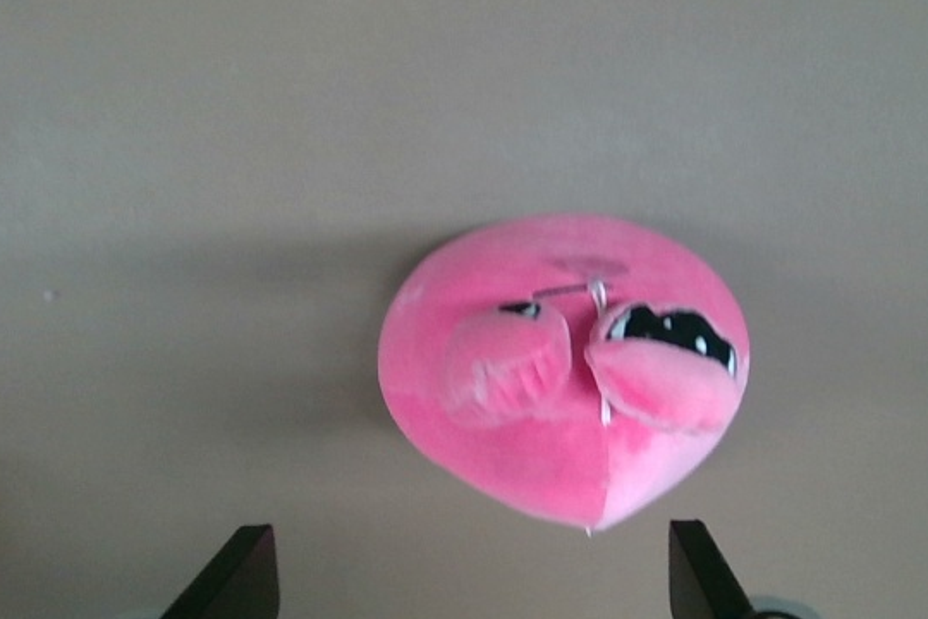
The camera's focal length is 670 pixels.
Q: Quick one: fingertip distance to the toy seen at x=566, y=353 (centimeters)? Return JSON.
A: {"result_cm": 8.6}
